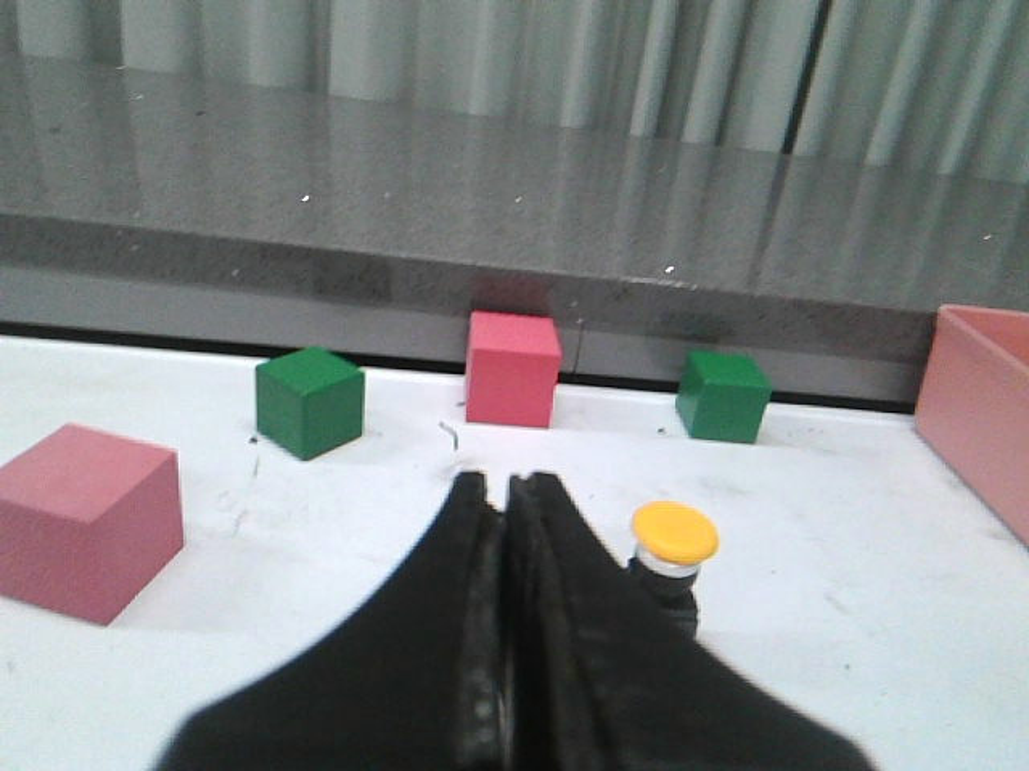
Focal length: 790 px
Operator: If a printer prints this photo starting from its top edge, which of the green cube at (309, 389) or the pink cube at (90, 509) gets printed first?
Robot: The green cube
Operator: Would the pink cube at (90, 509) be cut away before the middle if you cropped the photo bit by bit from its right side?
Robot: No
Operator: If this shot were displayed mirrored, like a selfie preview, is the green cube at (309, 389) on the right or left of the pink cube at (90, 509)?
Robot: Left
